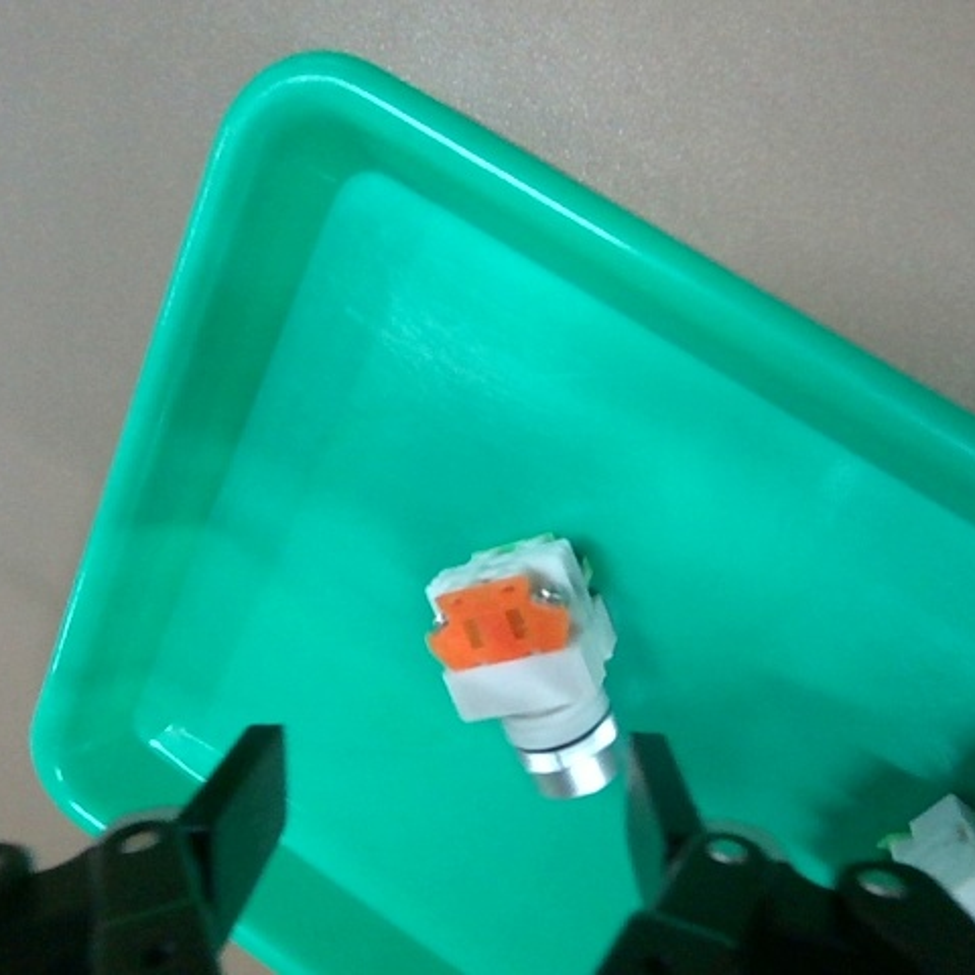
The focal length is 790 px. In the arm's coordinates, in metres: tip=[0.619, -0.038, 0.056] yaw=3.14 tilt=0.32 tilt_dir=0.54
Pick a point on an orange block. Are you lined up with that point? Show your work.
Orange block: pixel (518, 648)
Going straight down, the gripper lands at: (499, 715)
Offset right in the image: about 0.006 m
Offset up in the image: about 0.019 m
Image right, in the arm's axes = (cos(yaw), sin(yaw)) = (cos(3.14), sin(3.14)) = (-1.000, 0.002)
Image up, in the arm's axes = (-sin(yaw), cos(yaw)) = (-0.002, -1.000)
Move = offset right * image right + offset up * image up = 0.006 * (-1.000, 0.002) + 0.019 * (-0.002, -1.000) = (-0.006, -0.019) m
Goal = tip + move = (0.619, -0.038) + (-0.006, -0.019) = (0.613, -0.057) m
Length of the move = sqrt((-0.006)^2 + (-0.019)^2) = 0.01992 m
Lined up (within 0.02 m)? 0.01992 < 0.02, so yes
